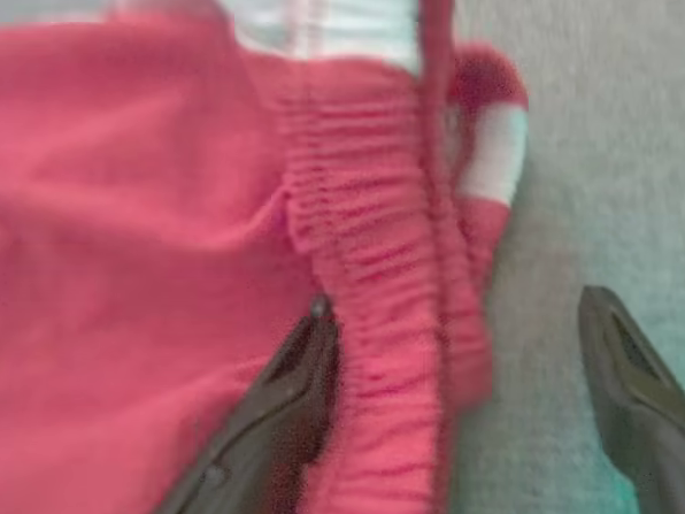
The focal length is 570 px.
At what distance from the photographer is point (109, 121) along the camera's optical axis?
0.120 m

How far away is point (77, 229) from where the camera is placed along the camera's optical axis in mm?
118

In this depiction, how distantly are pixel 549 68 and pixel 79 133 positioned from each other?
0.348ft

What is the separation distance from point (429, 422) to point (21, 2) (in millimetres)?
260

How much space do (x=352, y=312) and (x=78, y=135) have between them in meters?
0.068

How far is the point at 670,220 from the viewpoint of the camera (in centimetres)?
10.5

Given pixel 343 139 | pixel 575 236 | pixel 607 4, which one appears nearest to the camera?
pixel 343 139

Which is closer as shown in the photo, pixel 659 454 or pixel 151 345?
pixel 659 454

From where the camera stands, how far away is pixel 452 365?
92 millimetres

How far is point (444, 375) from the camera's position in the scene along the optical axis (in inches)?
3.52

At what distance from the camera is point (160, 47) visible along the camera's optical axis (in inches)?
4.57

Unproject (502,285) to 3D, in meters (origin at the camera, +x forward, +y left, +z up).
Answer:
(0.109, -0.032, -0.006)

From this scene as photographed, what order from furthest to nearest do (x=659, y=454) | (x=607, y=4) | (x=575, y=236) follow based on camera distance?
(x=607, y=4) → (x=575, y=236) → (x=659, y=454)

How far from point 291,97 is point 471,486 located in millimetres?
70

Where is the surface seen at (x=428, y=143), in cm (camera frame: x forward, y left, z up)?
(9.3, -1.4, 1.9)

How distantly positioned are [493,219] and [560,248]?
17 mm

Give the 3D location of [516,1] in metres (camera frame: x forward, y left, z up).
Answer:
(0.154, -0.049, 0.073)

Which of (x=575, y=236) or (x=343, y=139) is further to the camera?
(x=575, y=236)

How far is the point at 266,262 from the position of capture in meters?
0.108

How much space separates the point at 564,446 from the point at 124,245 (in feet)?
0.287

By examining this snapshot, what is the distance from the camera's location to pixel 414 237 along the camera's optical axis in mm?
90

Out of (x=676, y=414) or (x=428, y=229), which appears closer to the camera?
(x=676, y=414)

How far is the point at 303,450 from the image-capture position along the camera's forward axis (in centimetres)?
8.5
